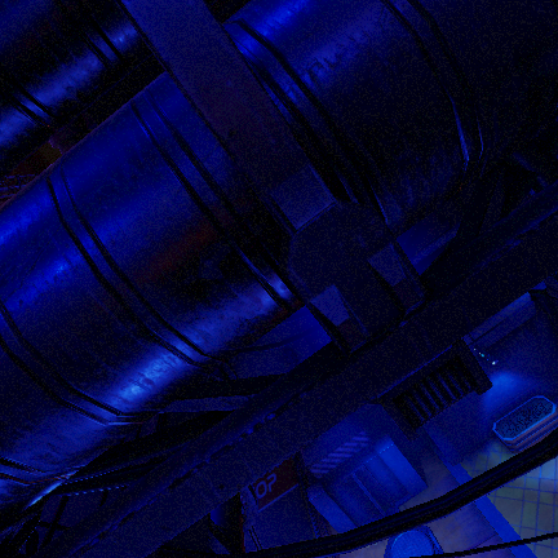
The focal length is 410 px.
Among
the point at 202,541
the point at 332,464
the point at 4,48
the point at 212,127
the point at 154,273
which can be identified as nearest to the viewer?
the point at 212,127

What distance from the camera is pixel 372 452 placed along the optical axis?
16628 millimetres

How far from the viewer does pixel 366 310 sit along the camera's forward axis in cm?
151

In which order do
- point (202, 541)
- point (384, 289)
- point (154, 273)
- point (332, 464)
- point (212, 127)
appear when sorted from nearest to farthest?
point (212, 127), point (384, 289), point (154, 273), point (202, 541), point (332, 464)

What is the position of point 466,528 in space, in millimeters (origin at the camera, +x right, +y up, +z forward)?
(6477, -8694, 15018)

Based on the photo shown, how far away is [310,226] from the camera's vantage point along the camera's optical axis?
1344mm

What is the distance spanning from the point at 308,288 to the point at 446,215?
1520 centimetres

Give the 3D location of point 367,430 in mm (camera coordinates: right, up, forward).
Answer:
(3586, -6258, 17465)

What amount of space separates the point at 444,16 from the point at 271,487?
24088 millimetres

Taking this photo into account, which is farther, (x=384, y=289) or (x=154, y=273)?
(x=154, y=273)

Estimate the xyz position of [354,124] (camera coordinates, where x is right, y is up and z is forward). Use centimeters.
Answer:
(28, 58, 156)

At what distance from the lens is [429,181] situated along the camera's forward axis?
178 centimetres

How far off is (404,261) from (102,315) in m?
1.17

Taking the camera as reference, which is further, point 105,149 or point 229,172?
point 105,149

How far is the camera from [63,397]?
168 cm

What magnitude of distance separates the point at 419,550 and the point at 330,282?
1746 cm

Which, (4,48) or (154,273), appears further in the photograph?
(4,48)

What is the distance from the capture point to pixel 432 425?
16273 mm

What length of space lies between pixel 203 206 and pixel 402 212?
2.89 feet

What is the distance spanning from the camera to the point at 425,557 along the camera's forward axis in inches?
150

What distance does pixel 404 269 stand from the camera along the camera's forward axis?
1.49m

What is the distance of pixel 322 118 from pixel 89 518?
190cm

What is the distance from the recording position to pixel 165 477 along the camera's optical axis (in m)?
1.63
